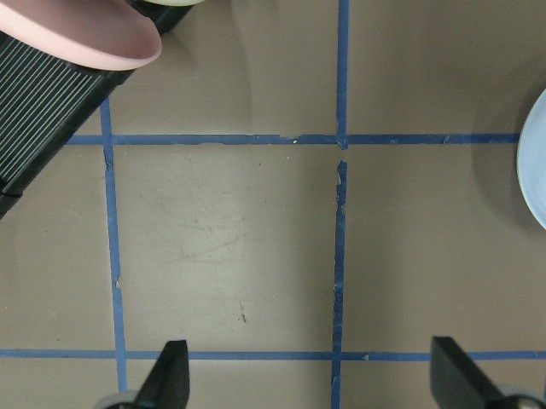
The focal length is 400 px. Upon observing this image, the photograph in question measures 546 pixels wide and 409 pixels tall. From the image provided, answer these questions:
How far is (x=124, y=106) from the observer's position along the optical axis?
0.40 metres

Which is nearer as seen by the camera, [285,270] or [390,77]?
[390,77]

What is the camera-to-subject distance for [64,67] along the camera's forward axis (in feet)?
1.22

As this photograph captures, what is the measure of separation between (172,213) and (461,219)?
1.000 feet

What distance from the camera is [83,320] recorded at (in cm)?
43.9

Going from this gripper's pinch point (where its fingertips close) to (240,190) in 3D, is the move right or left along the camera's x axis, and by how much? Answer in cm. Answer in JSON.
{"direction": "left", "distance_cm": 4.9}

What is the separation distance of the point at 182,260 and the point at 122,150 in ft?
0.43

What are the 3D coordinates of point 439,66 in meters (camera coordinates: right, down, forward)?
(0.163, -0.139, 0.391)

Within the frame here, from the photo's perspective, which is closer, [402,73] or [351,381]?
[402,73]

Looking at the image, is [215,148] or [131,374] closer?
[215,148]

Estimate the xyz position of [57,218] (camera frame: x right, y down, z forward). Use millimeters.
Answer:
(-231, 13, 420)

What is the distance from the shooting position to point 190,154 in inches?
16.06

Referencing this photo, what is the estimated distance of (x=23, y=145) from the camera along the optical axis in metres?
0.39

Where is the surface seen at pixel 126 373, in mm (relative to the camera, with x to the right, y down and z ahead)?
(-169, 191, 449)

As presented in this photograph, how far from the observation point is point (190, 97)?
0.40 meters

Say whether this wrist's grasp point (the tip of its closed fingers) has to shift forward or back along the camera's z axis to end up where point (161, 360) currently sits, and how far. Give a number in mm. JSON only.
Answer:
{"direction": "back", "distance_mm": 30}

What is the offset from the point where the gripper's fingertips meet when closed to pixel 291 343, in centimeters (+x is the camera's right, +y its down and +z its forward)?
(0.5, 9.6, 28.1)

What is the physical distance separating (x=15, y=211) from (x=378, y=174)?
0.38 metres

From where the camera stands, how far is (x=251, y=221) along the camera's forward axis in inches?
16.49

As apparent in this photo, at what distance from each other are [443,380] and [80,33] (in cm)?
27.7

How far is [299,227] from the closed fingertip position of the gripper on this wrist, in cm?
26.2

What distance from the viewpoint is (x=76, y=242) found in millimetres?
424

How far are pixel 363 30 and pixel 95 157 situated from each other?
29.8cm

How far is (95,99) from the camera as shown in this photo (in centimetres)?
38.7

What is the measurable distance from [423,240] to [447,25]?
0.709 ft
